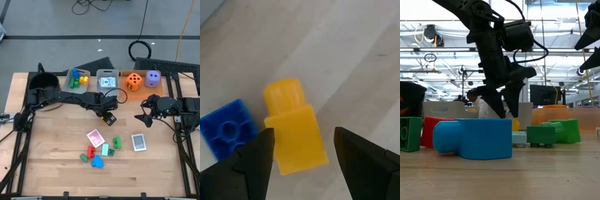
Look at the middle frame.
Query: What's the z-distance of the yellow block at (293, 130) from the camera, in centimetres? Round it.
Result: 11 cm
